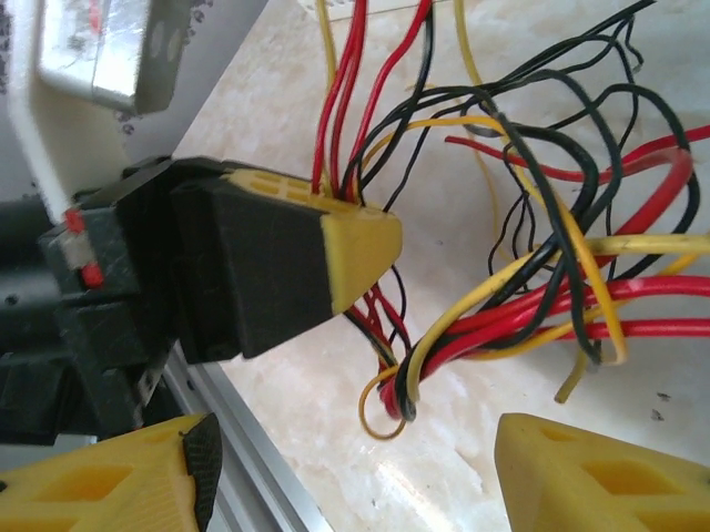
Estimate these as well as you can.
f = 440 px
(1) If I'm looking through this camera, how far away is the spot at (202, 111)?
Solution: approx. 561 millimetres
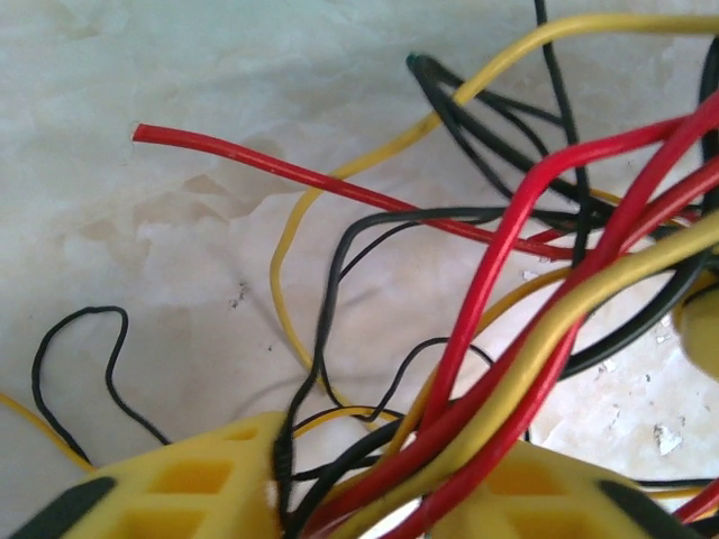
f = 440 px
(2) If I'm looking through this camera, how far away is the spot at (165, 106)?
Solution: approx. 161 millimetres
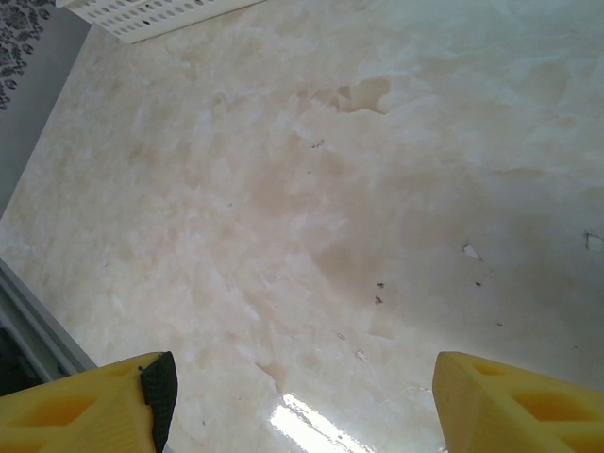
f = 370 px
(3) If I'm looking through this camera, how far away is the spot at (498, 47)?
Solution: approx. 210 millimetres
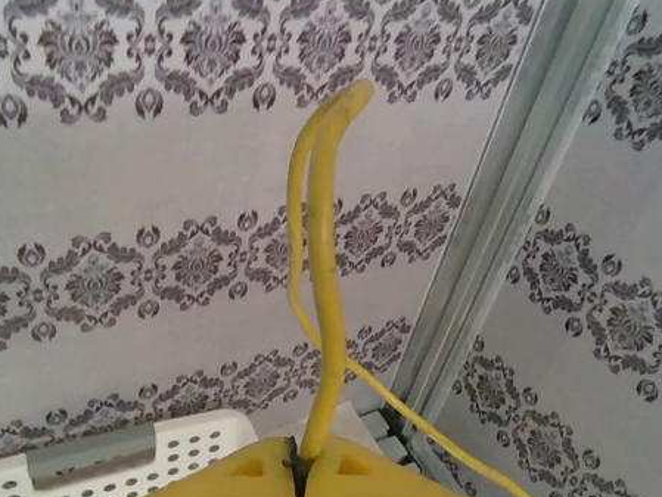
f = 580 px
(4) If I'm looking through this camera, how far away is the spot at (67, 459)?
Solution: approx. 355 millimetres
